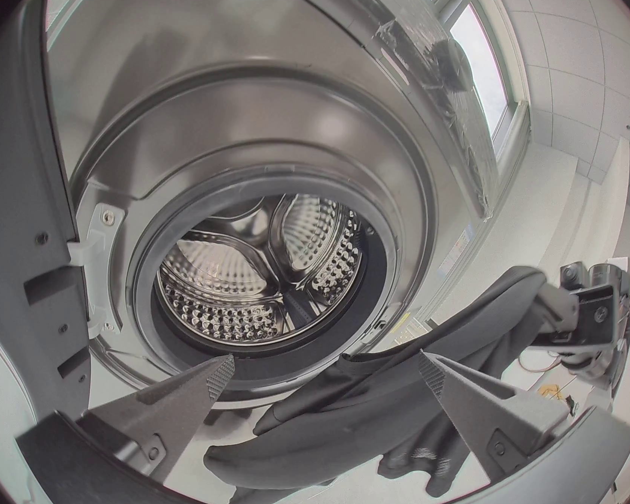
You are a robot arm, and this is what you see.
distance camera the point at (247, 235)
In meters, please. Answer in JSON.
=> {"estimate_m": 0.440}
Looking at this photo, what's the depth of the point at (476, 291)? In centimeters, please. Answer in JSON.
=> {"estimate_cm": 169.3}
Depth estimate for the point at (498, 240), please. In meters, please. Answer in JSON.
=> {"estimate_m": 1.594}
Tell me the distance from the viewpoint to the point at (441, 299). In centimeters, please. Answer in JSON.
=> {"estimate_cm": 194.5}
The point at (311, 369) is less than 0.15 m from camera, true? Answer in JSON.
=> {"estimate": false}
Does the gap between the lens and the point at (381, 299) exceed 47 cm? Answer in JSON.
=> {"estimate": false}
